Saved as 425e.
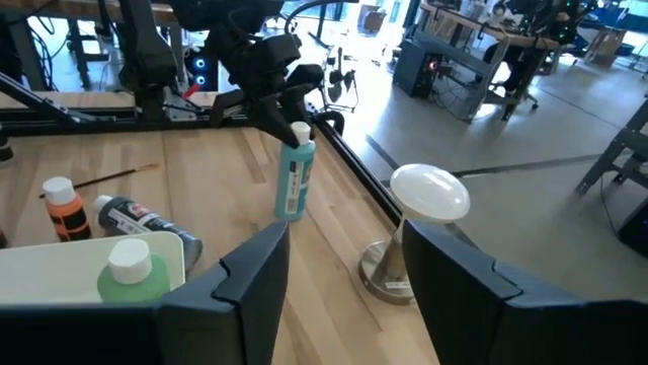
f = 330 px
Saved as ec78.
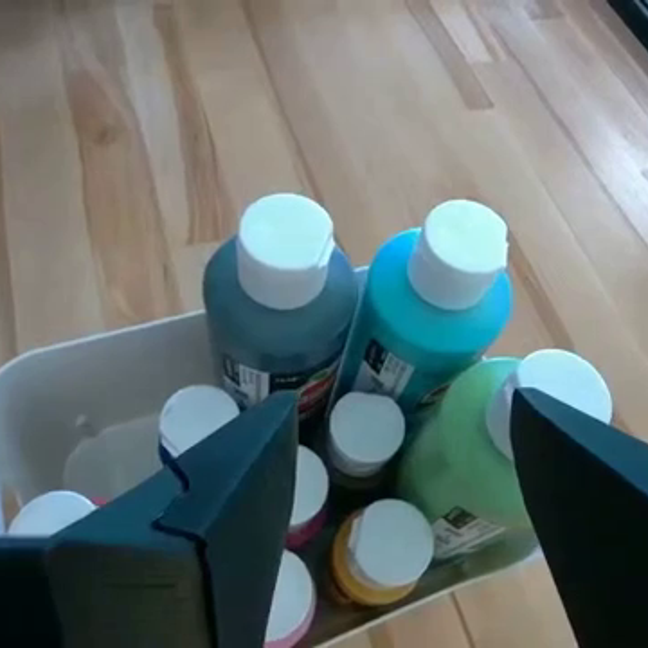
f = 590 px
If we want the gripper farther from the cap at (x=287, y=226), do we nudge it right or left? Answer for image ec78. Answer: Right.
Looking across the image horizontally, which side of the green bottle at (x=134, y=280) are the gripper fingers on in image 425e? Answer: Right.
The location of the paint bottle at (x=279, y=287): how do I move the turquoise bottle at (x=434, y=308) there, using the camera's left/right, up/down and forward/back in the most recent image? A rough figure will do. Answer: Left 46 mm / up 6 mm / back 19 mm.
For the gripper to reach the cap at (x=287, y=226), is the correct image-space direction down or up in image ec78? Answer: Up.
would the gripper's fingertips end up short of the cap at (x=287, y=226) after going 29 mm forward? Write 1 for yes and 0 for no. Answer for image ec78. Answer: 1
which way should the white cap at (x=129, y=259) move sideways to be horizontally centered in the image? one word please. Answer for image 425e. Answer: Right.
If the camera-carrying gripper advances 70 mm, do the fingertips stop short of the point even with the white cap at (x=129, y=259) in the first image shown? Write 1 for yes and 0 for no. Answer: 1
